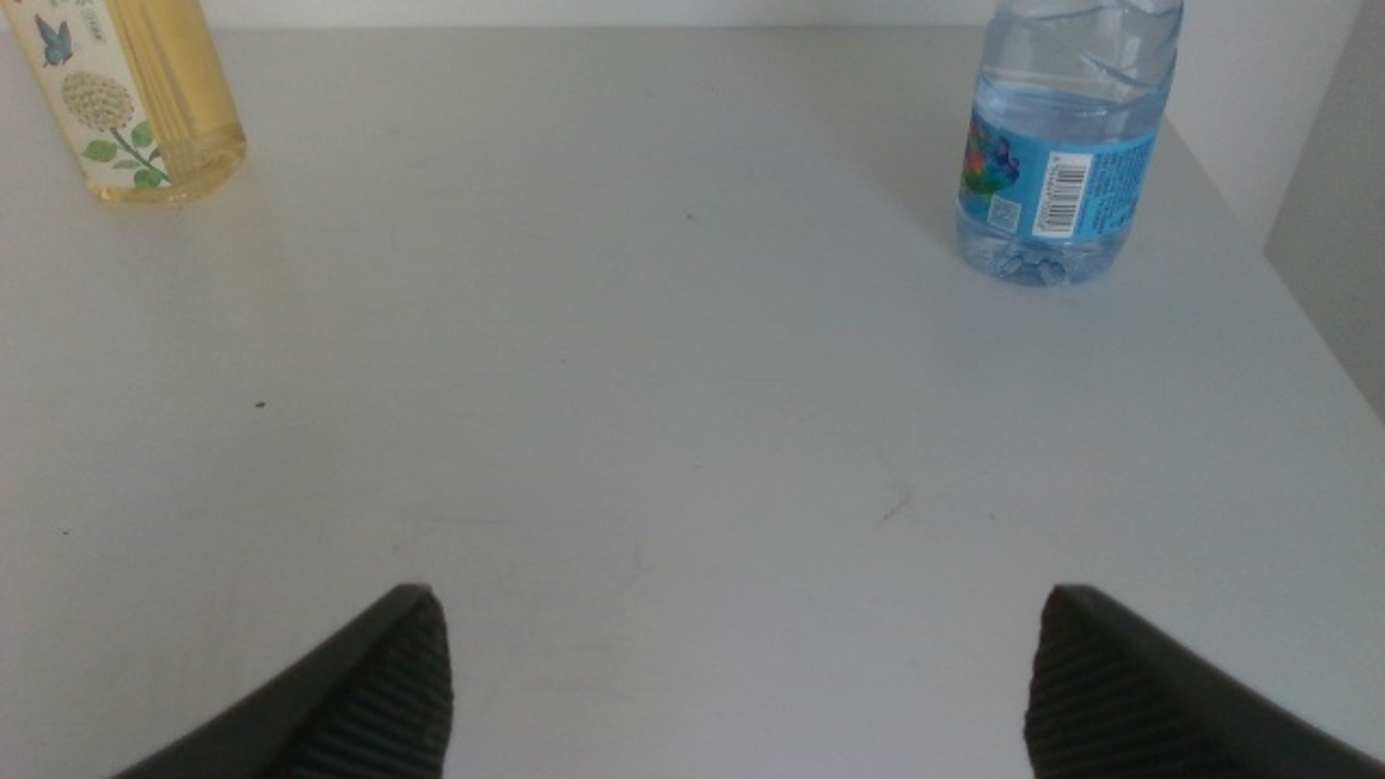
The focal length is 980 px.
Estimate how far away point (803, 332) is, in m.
0.36
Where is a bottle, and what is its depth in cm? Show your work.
Position in the image: (1074, 76)
Endpoints: (972, 121), (1151, 150)
Apparent span = √((1151 − 972)² + (150 − 121)²) = 181 px
Actual span ≈ 6.0 cm
Depth = focal length × actual span ÷ apparent span = 980 × 6.0 ÷ 181 = 32.5 cm
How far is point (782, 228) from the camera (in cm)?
41.4
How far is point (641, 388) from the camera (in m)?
0.34
